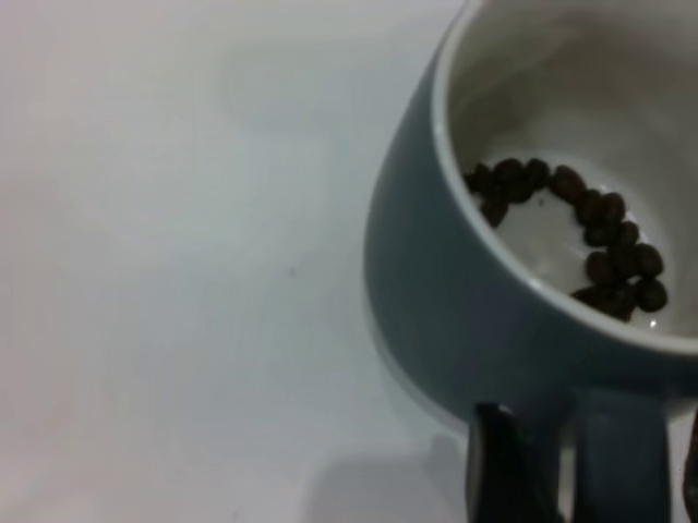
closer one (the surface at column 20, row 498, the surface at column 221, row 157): the surface at column 20, row 498
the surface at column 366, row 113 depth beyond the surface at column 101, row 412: 3.3 cm
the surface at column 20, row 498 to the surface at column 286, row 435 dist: 6.9 cm
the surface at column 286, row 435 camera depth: 17.9 cm
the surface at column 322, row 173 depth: 20.5 cm
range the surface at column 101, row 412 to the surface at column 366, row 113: 11.9 cm
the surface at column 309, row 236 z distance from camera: 19.8 cm
